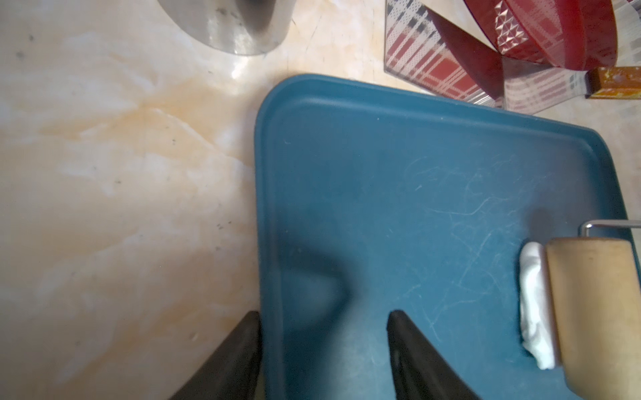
Q1. Lateral shift needed to align the end effector with the blue tray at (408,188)?
A1. right 53 mm

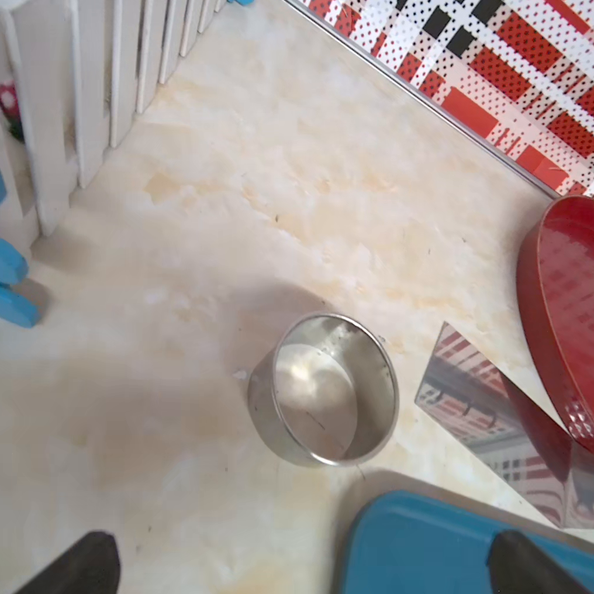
Q2. Lateral shift needed to align the end effector with the small steel cup?
A2. right 13 mm

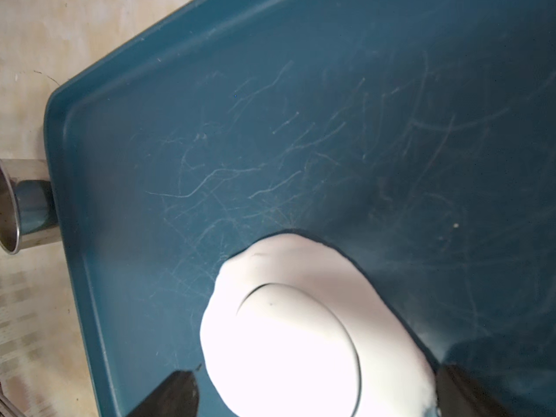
Q3. Lateral shift needed to align the end effector with the small steel cup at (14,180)?
A3. left 212 mm

